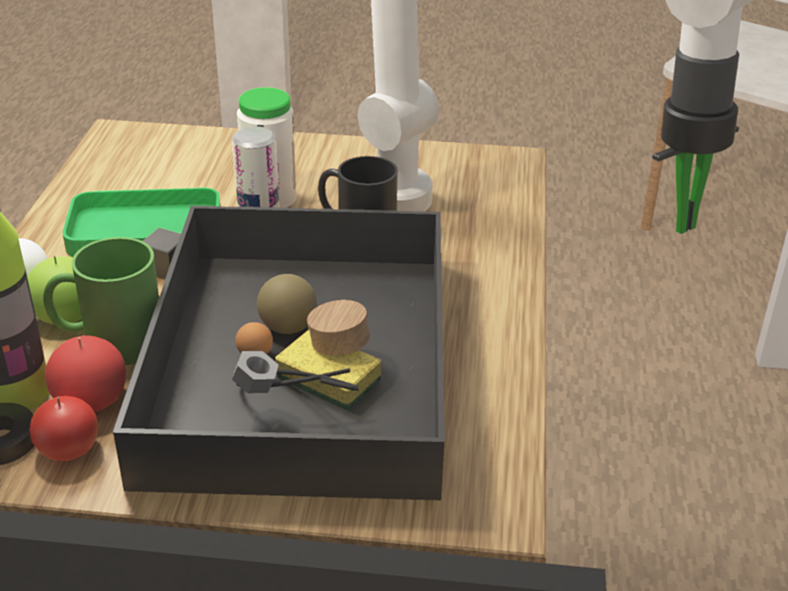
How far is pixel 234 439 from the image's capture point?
0.999 meters

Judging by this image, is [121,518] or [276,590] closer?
[276,590]

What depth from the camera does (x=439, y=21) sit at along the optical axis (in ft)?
13.502

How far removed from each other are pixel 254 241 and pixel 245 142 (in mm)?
120

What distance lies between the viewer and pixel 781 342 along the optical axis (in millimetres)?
2424

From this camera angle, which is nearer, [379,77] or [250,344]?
[250,344]

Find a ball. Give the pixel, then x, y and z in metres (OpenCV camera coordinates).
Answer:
[254, 338], at (-0.149, 0.046, 1.176)

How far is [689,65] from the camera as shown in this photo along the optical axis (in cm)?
108.1

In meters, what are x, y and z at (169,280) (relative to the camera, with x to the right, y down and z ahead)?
(-0.243, -0.016, 1.195)

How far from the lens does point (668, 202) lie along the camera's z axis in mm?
3059

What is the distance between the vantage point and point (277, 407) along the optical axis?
1137 mm

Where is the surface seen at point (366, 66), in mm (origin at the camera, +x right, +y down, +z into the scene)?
(-94, -782, 3772)

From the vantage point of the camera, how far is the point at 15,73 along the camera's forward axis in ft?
12.097

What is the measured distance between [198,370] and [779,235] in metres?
2.145

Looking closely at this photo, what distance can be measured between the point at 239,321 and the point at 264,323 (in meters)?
0.048

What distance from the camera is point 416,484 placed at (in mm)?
1026

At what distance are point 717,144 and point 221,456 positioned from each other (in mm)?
579

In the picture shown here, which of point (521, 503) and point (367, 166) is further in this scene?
point (367, 166)
